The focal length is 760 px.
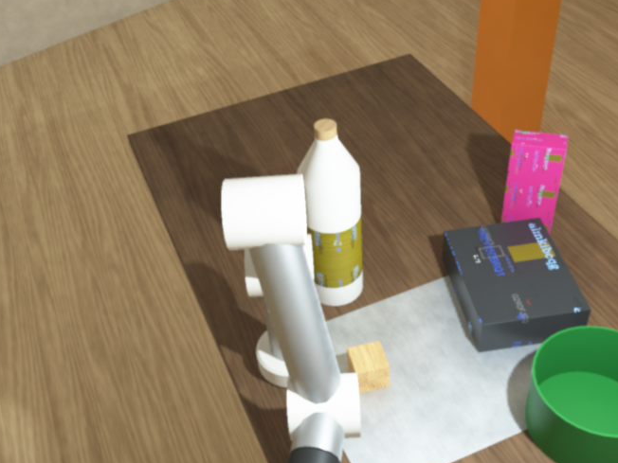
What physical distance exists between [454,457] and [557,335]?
8.27 inches

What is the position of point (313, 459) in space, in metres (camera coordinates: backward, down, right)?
(-0.839, 0.252, 0.005)

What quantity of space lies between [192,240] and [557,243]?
0.619 m

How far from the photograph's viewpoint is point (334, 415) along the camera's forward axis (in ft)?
2.891

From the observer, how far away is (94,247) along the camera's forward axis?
8.333 feet

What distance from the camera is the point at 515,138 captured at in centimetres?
118.3

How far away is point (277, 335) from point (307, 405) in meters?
0.092

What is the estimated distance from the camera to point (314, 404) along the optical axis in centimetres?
88.3

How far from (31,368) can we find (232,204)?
1.613 m

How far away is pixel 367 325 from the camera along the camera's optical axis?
1165mm

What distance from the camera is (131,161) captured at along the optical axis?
289.1 cm

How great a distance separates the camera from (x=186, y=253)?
131.4 cm

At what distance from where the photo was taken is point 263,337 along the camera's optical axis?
1115 millimetres

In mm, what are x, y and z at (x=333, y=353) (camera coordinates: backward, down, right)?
(-887, 143, 28)

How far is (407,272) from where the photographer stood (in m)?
1.244

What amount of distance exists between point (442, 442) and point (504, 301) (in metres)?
0.227

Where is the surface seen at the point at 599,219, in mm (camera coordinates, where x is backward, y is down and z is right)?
(-2475, -39, 934)
